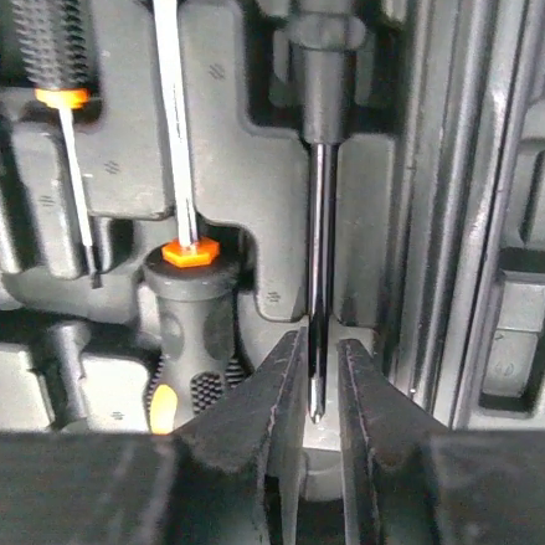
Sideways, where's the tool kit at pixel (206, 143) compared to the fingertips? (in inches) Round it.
1 in left
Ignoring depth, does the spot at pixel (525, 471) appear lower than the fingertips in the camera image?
yes
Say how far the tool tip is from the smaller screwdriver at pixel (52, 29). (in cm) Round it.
~10 cm
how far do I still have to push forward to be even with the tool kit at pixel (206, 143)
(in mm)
~25 mm
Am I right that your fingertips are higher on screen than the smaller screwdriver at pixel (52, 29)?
no
